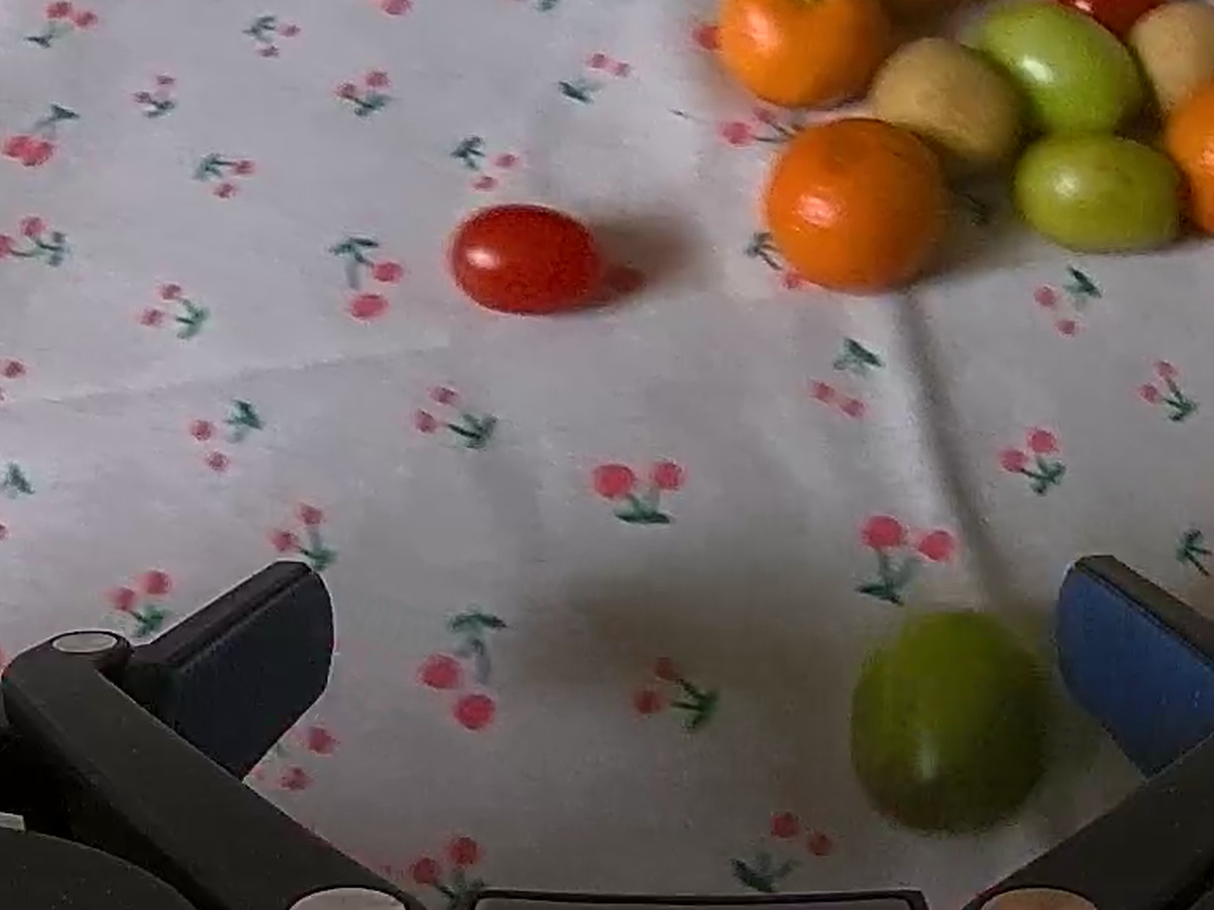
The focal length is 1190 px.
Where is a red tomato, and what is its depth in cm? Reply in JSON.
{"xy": [523, 261], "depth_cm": 20.0}
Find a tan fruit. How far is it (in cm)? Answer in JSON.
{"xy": [936, 91], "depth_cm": 21.4}
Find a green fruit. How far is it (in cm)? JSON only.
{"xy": [953, 712], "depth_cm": 15.6}
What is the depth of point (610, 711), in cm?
17.0
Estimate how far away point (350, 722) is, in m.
0.17
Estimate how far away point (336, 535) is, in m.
0.18
